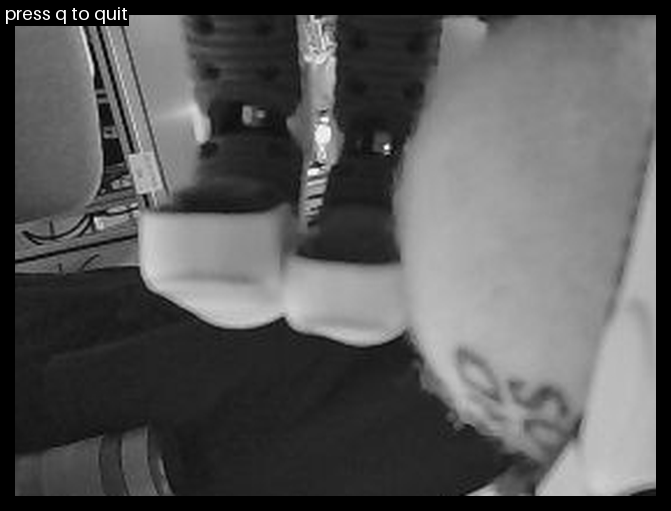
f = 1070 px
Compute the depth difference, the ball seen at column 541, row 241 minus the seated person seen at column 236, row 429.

-96.6cm

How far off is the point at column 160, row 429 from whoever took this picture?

102.7cm

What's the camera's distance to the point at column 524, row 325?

10.2cm

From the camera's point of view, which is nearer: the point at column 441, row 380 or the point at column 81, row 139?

The point at column 441, row 380

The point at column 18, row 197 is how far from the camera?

119.2cm

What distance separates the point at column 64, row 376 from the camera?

106.4cm

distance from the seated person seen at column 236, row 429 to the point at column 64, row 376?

17.5cm

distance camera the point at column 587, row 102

9.6cm

